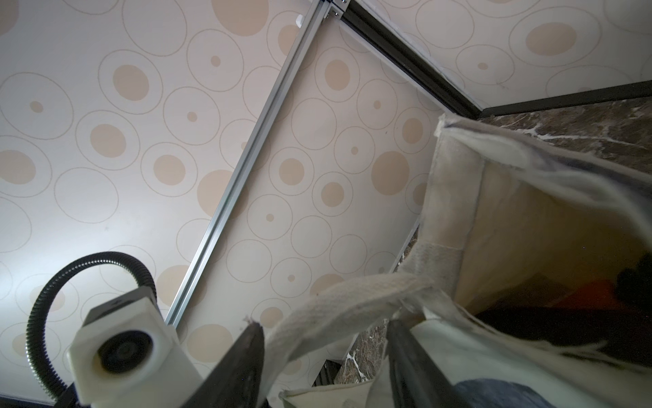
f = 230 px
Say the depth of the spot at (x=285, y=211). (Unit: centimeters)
Depth: 54 centimeters.
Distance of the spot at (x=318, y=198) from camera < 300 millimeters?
No
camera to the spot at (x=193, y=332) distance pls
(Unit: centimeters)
Its depth is about 55 centimeters.
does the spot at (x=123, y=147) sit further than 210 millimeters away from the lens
Yes
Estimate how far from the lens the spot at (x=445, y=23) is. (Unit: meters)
It's 0.40 meters away.
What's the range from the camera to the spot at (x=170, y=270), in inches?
Roughly 20 inches.
